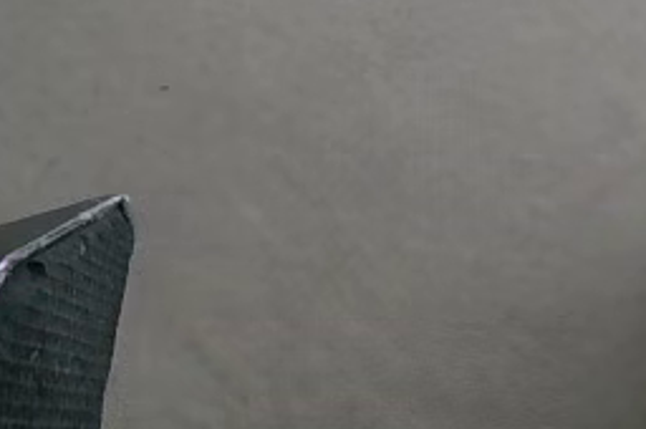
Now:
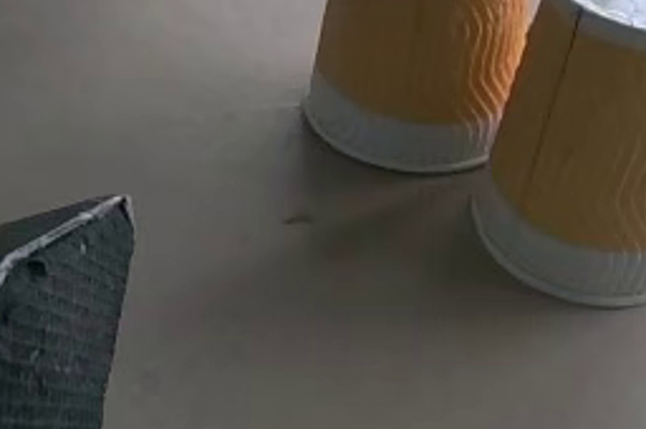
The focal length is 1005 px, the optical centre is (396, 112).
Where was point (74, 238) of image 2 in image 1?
on the gripper
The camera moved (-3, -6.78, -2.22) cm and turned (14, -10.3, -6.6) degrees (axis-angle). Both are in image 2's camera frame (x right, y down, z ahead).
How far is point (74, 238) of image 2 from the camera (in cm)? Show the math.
Match in image 1: it moves with the camera, so can't triangulate
Estimated depth ≈ 8.5 cm
